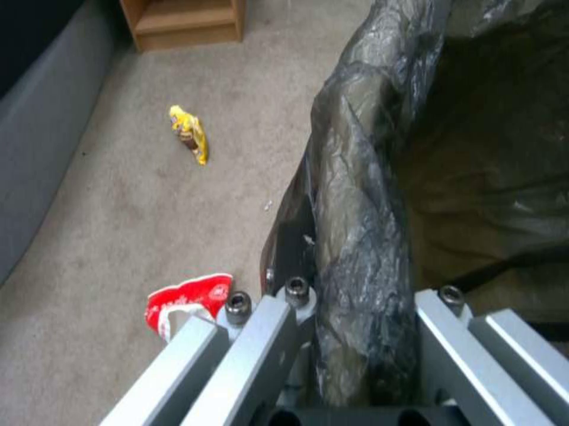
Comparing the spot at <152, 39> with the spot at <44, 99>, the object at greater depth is the spot at <152, 39>.
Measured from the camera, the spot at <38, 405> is 50.5 cm away.
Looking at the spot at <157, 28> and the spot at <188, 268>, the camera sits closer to the spot at <188, 268>.
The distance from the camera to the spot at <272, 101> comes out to 88.8 cm.
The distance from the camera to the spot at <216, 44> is 108.9 cm.
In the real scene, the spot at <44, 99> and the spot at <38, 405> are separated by 54.7 cm, point to point.
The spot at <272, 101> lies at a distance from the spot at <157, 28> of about 52.8 cm.
